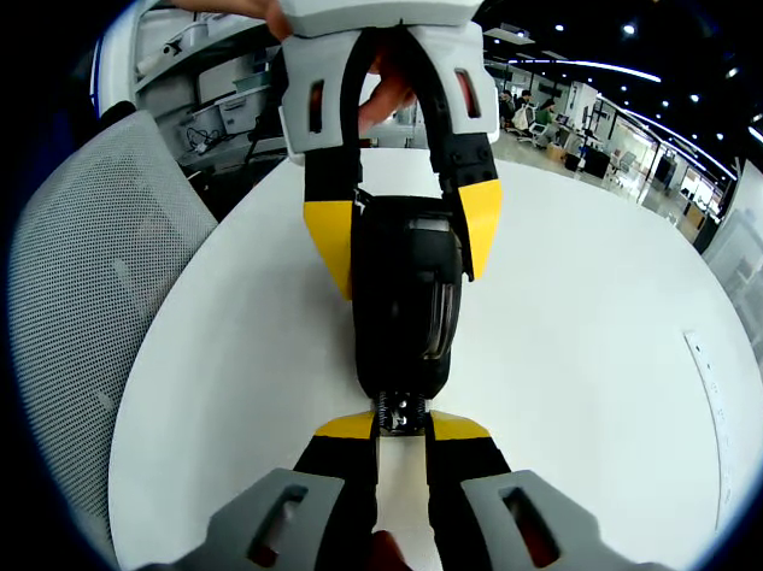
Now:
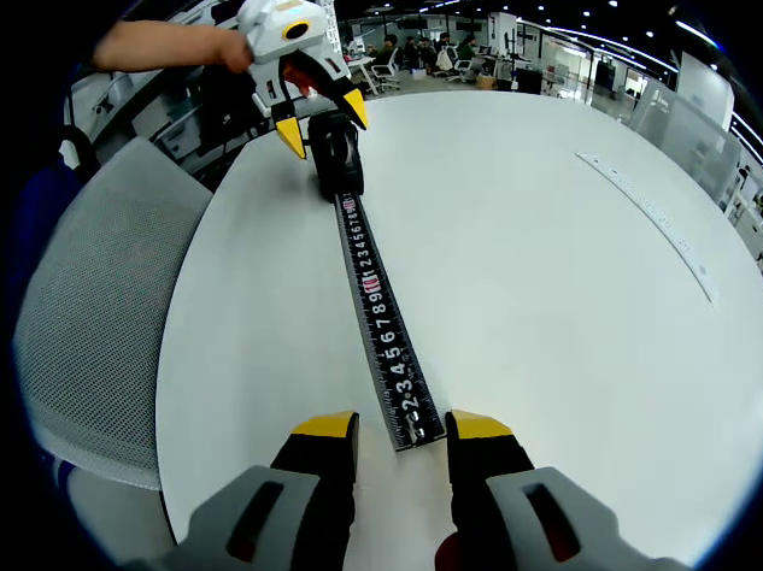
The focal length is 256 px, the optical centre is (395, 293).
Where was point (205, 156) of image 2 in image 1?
[256, 142]
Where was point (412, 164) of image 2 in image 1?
[519, 335]
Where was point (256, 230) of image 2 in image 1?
[234, 373]
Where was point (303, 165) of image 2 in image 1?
hidden
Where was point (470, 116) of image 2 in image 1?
[582, 231]
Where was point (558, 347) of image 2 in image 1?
out of view
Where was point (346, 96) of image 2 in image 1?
[469, 184]
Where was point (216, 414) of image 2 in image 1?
out of view
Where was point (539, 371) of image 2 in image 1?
out of view
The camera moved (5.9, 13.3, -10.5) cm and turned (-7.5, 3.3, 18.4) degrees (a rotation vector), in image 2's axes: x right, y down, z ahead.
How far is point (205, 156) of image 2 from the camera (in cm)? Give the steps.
Same point in image 1: (256, 142)
Lens distortion: too large to triangulate
Depth ≈ 80.3 cm
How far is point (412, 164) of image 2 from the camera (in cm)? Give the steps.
Same point in image 1: (519, 335)
Lens distortion: too large to triangulate
Depth ≈ 27.4 cm
